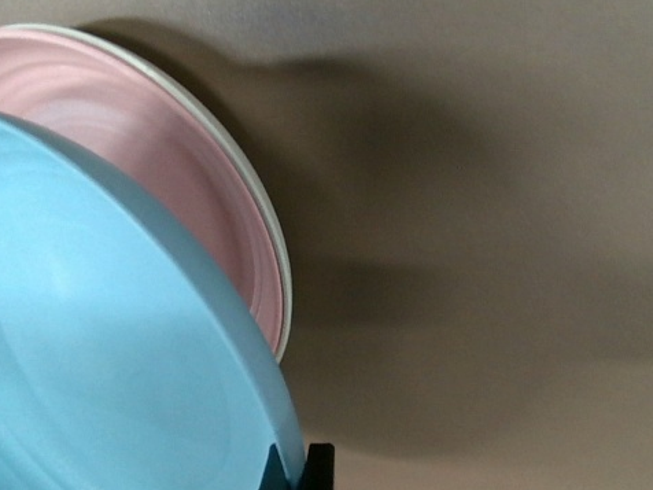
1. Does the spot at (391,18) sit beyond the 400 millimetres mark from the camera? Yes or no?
No.
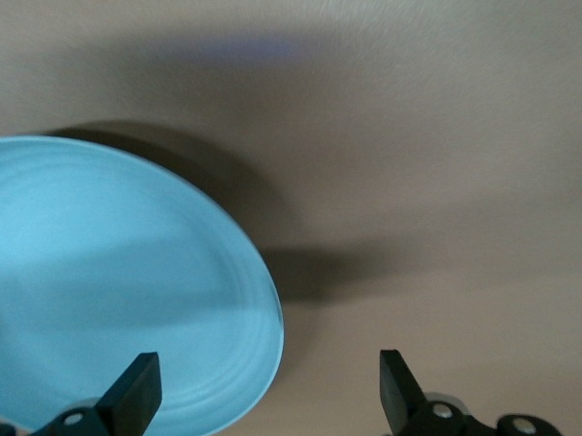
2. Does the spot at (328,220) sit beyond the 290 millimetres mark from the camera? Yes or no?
No.
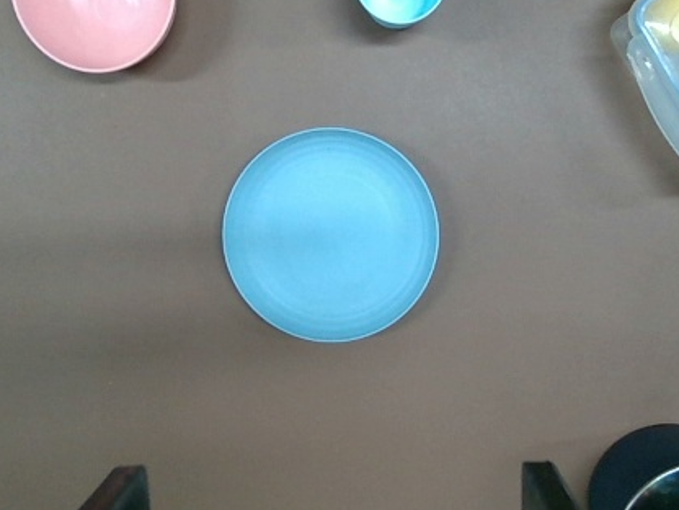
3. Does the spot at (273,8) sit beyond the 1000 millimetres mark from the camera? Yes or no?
No.
